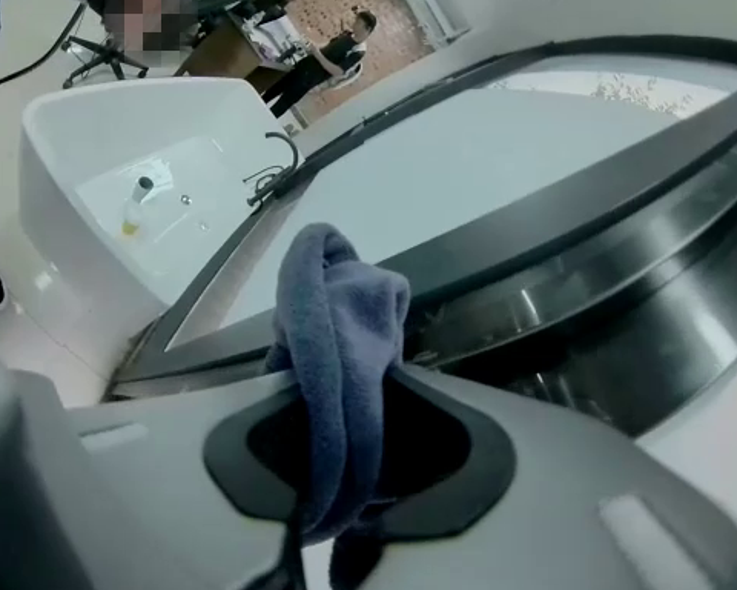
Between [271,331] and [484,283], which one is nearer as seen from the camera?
[484,283]

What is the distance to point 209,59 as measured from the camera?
0.851 metres

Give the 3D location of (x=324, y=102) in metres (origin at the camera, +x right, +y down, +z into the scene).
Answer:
(-0.606, -2.612, 2.450)

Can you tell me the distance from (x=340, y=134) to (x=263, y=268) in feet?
5.746

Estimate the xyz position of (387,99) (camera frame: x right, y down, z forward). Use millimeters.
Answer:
(183, -1737, 1608)

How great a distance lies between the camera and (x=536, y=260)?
0.142m

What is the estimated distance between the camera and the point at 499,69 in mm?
929

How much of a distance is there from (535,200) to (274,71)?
2.333m

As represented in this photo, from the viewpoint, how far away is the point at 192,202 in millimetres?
975

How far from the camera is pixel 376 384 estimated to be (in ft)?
0.315

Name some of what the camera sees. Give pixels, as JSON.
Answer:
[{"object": "blue-grey cloth", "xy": [335, 360]}]

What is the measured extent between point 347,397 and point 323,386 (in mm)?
13

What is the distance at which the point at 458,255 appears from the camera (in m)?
0.172

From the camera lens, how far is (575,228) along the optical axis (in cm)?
12.6

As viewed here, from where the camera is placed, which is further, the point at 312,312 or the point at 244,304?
the point at 244,304

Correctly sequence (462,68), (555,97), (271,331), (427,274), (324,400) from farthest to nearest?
1. (462,68)
2. (555,97)
3. (271,331)
4. (427,274)
5. (324,400)

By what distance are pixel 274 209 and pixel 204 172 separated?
0.492m

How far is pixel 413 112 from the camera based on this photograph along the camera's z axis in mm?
1178
